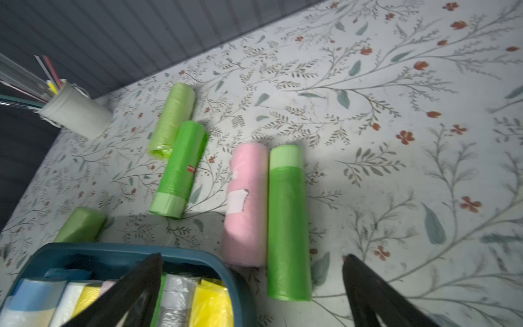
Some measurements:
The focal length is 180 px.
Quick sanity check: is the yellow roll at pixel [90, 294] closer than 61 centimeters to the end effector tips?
Yes

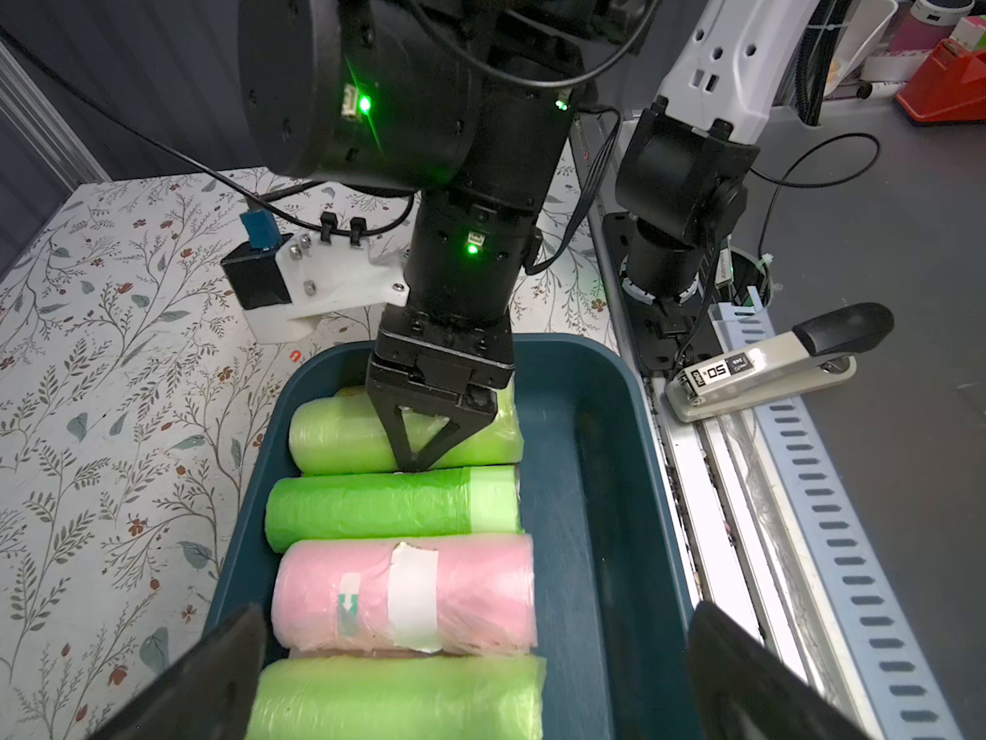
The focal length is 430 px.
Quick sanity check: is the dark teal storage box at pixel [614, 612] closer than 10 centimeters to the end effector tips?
No

